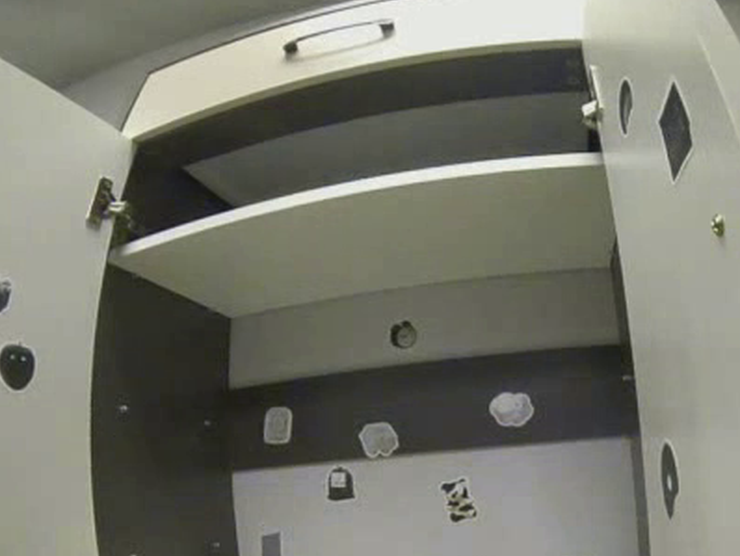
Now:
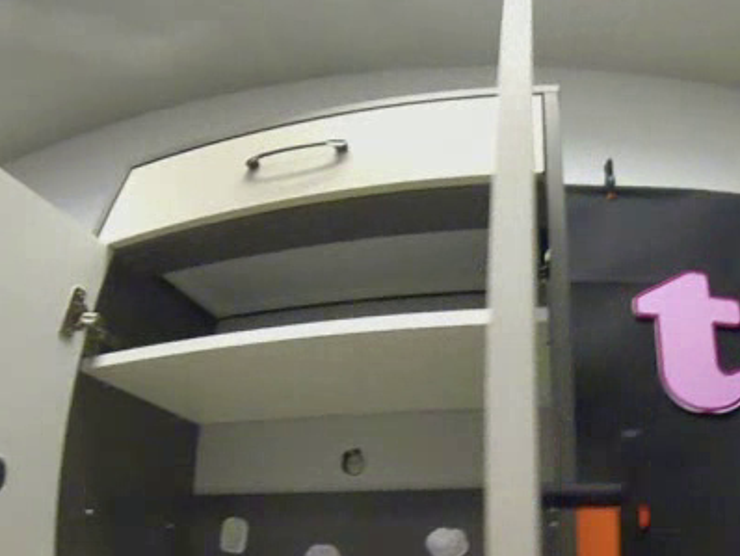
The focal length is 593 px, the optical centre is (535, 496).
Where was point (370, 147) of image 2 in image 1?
[417, 27]
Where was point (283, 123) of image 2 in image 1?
[316, 15]
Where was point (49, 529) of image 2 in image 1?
[83, 423]
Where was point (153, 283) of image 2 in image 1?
[177, 176]
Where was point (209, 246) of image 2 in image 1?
[241, 130]
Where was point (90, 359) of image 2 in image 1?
[119, 248]
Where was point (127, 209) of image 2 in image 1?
[149, 105]
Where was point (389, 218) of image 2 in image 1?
[442, 87]
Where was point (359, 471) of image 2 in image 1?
[411, 343]
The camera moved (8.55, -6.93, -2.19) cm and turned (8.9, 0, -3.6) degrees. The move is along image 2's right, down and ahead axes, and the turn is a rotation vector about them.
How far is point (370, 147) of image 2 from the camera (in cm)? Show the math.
In image 1: (417, 27)
Lens distortion: too large to triangulate
Depth ≈ 49.7 cm
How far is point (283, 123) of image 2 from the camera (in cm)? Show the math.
In image 1: (316, 15)
Lens distortion: too large to triangulate
Depth ≈ 52.3 cm
